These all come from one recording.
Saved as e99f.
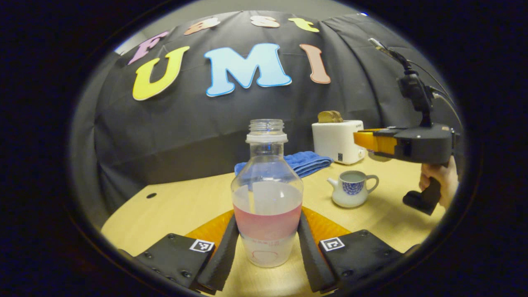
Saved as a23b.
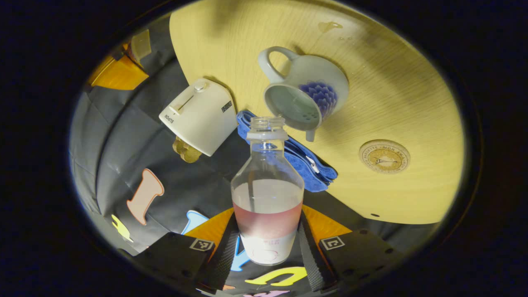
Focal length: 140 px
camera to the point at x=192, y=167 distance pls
The camera is 470 mm from the point at x=192, y=167.
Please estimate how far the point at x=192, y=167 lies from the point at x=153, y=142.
About 243 mm apart.
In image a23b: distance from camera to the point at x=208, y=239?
About 68 mm.
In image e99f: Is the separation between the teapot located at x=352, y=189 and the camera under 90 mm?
No
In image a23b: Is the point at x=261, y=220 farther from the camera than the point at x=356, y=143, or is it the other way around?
That would be the point at x=356, y=143.
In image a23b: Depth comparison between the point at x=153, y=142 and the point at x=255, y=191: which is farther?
The point at x=153, y=142 is the more distant one.
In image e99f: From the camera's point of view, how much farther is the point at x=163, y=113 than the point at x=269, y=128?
I'd say 358 mm.
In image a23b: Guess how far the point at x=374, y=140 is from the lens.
The depth is 153 mm.
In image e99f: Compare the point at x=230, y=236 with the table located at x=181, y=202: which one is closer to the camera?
The point at x=230, y=236, by the look of it.
